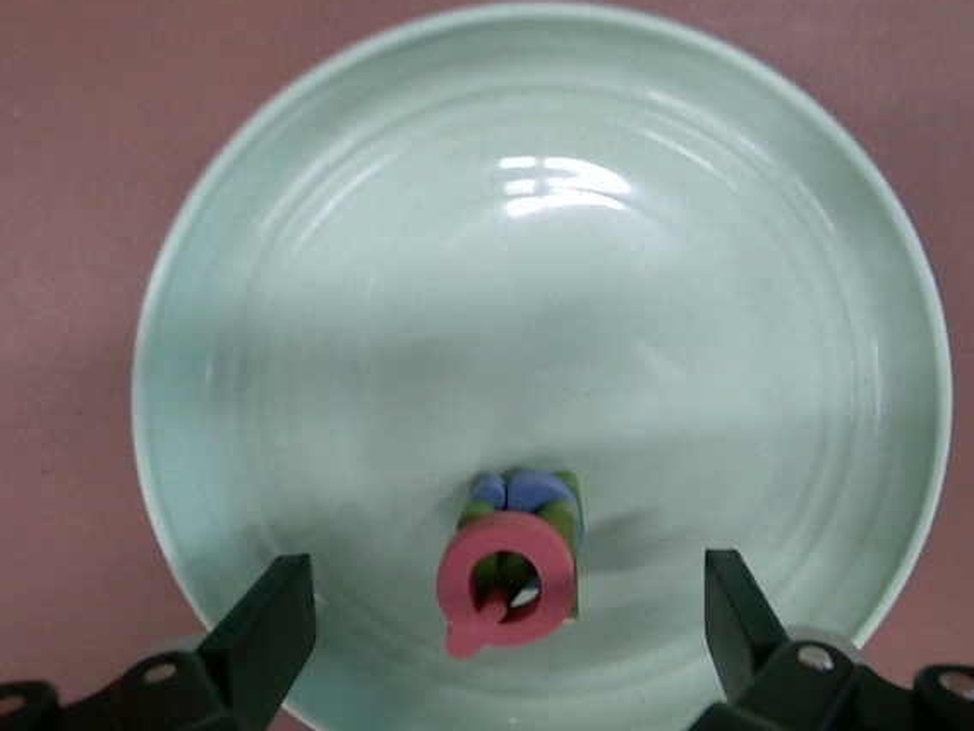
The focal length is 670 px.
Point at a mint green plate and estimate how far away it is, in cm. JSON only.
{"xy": [549, 302], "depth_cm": 17.6}
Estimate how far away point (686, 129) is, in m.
0.16
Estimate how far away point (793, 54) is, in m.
0.17
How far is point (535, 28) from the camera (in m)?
0.15
